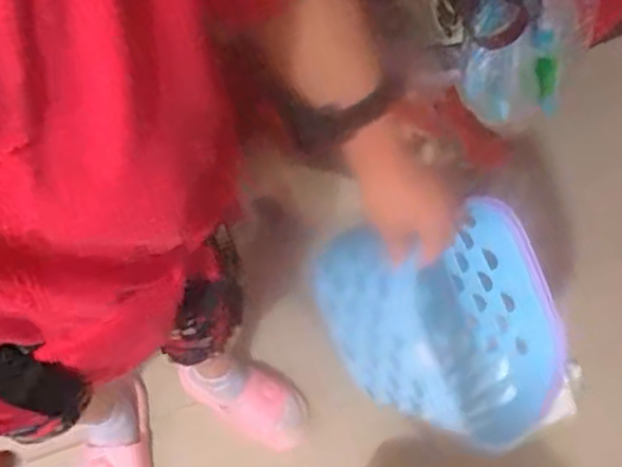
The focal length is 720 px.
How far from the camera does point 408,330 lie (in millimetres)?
700

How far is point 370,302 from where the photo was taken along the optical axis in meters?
0.73

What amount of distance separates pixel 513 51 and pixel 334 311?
0.53 metres

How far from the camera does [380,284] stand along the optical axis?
71.6 cm

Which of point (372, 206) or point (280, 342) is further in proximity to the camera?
point (280, 342)

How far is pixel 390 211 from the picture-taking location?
60.7 centimetres

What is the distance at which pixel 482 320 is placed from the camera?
0.82 m

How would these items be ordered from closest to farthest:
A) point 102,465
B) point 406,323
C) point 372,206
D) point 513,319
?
point 372,206
point 406,323
point 513,319
point 102,465

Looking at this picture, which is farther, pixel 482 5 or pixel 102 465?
pixel 102 465

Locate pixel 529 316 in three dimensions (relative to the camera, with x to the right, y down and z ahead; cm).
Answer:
(23.4, 8.9, 76.5)

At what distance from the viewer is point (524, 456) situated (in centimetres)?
113.3

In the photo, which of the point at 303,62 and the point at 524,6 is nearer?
the point at 303,62

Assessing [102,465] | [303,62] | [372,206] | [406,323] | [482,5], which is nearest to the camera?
[303,62]

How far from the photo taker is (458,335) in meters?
0.85

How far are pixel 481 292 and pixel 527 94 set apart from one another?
0.41m

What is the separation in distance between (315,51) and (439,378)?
1.119 ft

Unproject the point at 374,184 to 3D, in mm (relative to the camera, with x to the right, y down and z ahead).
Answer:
(53, -41, 602)

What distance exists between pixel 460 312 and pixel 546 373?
121 millimetres

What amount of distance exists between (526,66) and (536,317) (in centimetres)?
45.9

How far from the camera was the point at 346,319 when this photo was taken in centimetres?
74.2

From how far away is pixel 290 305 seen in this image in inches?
51.85

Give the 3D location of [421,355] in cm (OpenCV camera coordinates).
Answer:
(10.8, 11.8, 69.3)

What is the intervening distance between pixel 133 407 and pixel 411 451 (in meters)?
0.46
